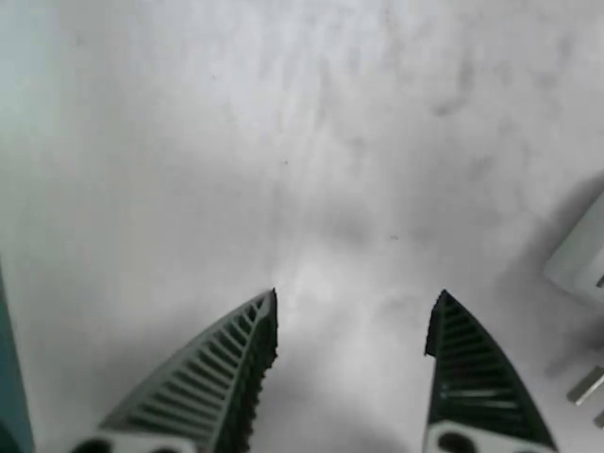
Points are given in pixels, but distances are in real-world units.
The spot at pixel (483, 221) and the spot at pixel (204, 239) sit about 104 mm from each other.
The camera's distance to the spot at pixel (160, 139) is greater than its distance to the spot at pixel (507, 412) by 84 mm.
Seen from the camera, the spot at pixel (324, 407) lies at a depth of 166 mm.
